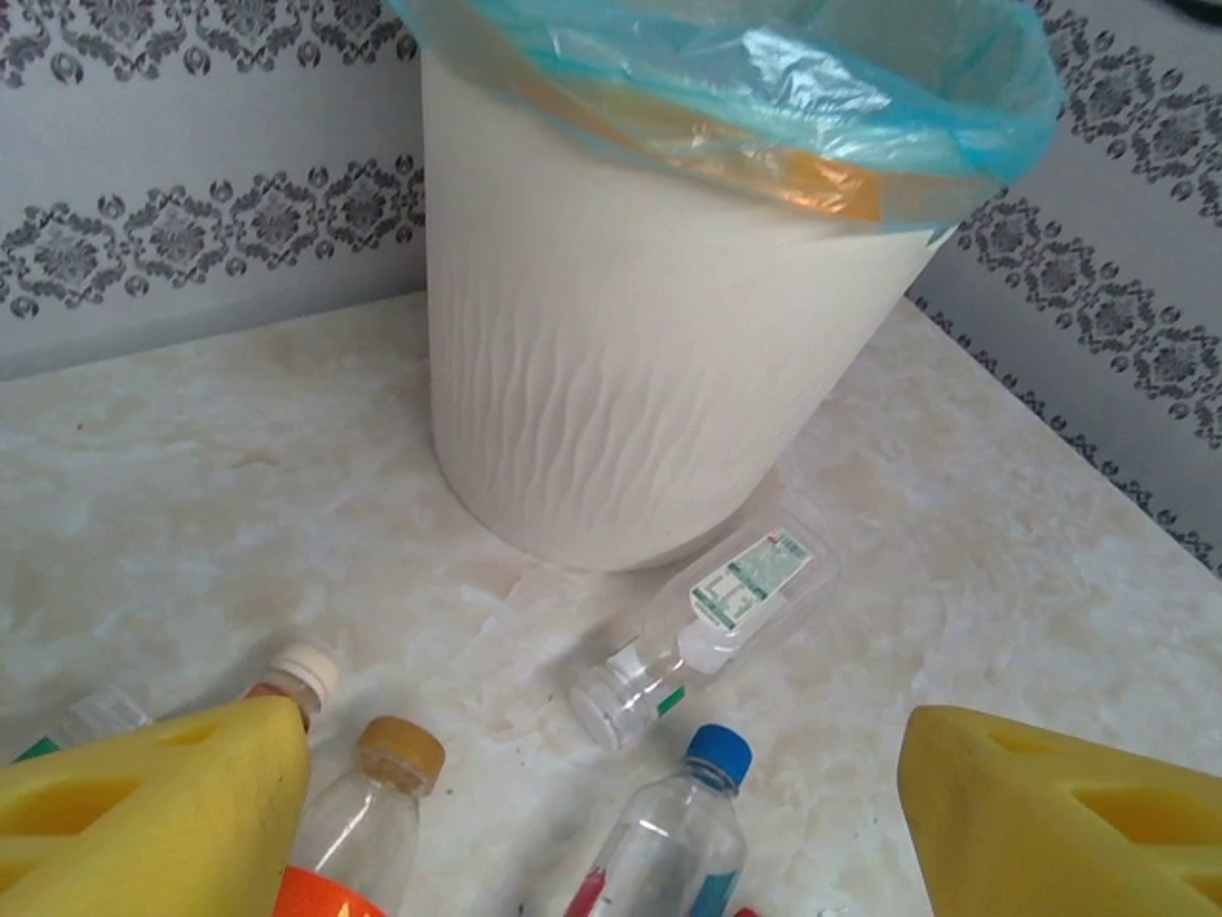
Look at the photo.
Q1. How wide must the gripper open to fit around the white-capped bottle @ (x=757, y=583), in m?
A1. Around 0.053 m

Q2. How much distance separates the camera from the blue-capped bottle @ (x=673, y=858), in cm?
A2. Around 35.4 cm

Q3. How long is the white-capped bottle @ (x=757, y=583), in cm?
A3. Around 16.4 cm

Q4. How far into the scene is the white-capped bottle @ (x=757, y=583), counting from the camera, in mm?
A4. Around 403 mm

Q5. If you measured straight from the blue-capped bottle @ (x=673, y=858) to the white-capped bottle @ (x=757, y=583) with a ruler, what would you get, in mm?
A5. Around 141 mm

